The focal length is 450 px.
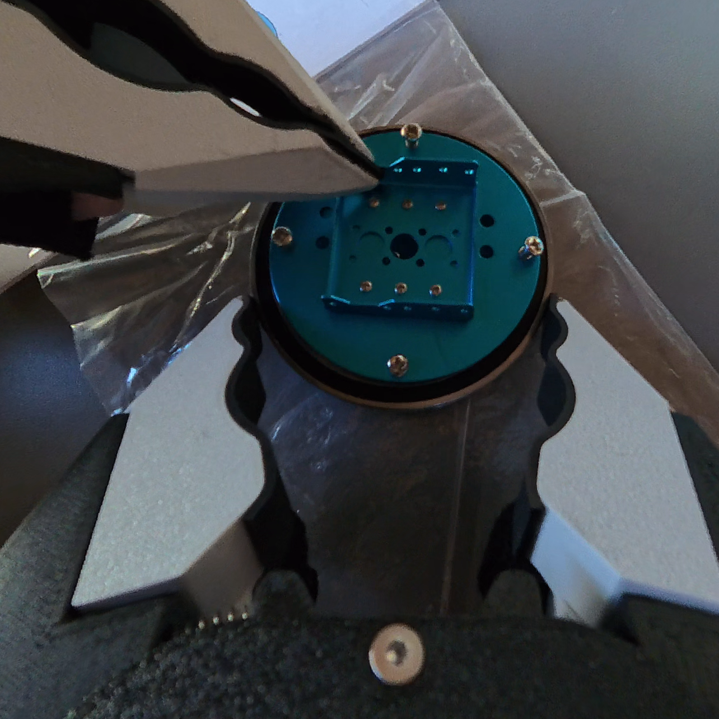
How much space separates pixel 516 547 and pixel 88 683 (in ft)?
0.356

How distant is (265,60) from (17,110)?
51 mm

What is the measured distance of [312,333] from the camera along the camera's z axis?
0.131m

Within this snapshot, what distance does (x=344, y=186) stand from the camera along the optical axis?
12.5 cm

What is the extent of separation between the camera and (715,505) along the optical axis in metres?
0.065

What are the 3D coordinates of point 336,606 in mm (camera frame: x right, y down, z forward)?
(-6, 73, 139)

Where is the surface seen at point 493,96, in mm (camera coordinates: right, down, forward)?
(51, -100, 161)

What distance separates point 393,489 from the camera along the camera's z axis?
0.142m

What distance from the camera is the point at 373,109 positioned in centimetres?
16.8

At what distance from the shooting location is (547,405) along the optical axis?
4.07 inches

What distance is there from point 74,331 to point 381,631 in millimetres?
159

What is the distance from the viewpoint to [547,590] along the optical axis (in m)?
0.073

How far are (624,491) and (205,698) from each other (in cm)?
6.2

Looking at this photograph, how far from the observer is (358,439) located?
0.147m

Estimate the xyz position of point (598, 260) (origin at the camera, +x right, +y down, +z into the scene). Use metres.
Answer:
(0.082, -0.034, 0.144)

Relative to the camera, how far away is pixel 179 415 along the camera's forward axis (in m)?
0.092
